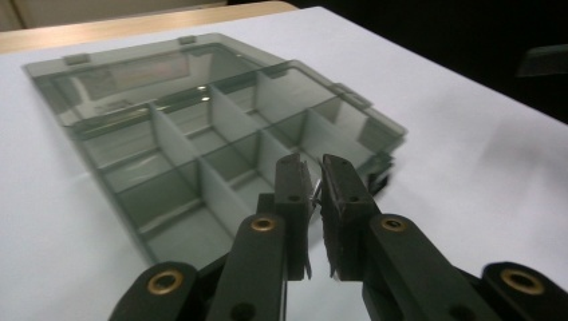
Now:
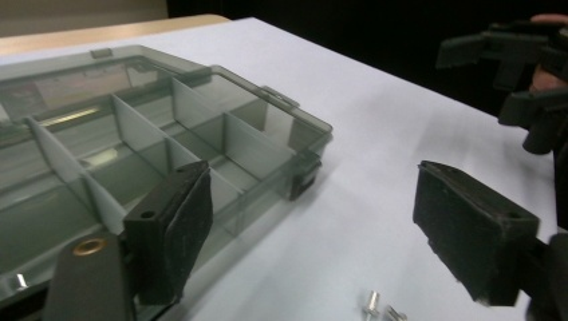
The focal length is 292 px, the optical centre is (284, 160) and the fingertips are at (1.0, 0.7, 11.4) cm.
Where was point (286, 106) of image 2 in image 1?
[359, 104]
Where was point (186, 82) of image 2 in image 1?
[268, 75]
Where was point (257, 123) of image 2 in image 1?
[330, 118]
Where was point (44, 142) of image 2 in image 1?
[159, 124]
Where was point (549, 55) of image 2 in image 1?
out of view
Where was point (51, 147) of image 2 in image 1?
[165, 130]
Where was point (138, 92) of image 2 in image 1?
[228, 83]
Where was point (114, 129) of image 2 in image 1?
[203, 114]
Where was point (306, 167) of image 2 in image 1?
[380, 167]
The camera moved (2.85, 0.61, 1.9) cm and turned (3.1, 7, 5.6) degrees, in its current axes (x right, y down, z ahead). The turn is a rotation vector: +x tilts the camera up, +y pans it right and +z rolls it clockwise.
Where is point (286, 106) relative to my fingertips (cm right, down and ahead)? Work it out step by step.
In image 1: (359, 104)
Lens distortion: small
With the camera's turn undone = (359, 104) rotated by (-3.1, -7, -5.6) degrees = (317, 116)
Disparity in x = 317 − 286 = 31 px
Pixels from centre = 317 − 284 = 33 px
Depth = (focal length × move right − pixels from centre × move ahead) ÷ disparity = (292 × 2.85 − 33 × 1.9) ÷ 31 = (832.2 − 62.7) ÷ 31 = 769.5 ÷ 31 = 24.8 cm
Right of the camera = (x − centre x) × depth ÷ focal length = (286 − 284) × 24.8 ÷ 292 = 0.2 cm
Down from the camera = (y − centre y) × depth ÷ focal length = (106 − 160) × 24.8 ÷ 292 = -4.6 cm
Offset = (right, down, depth) − fingertips = (0.2, -4.6, 24.8) − (1.0, 0.7, 11.4) = (-0.8, -5.3, 13.4) cm
Between the fingers? no
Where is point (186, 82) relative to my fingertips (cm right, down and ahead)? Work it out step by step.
In image 1: (268, 75)
Lens distortion: small
With the camera's turn undone = (268, 75) rotated by (-3.1, -7, -5.6) degrees = (225, 94)
Disparity in x = 225 − 186 = 39 px
Pixels from centre = 225 − 284 = -59 px
Depth = (focal length × move right − pixels from centre × move ahead) ÷ disparity = (292 × 2.85 − (-59) × 1.9) ÷ 39 = (832.2 − (-112.1)) ÷ 39 = 944.3 ÷ 39 = 24.2 cm
Right of the camera = (x − centre x) × depth ÷ focal length = (186 − 284) × 24.2 ÷ 292 = -8.1 cm
Down from the camera = (y − centre y) × depth ÷ focal length = (82 − 160) × 24.2 ÷ 292 = -6.5 cm
Offset = (right, down, depth) − fingertips = (-8.1, -6.5, 24.2) − (1.0, 0.7, 11.4) = (-9.1, -7.2, 12.8) cm
Between the fingers? no
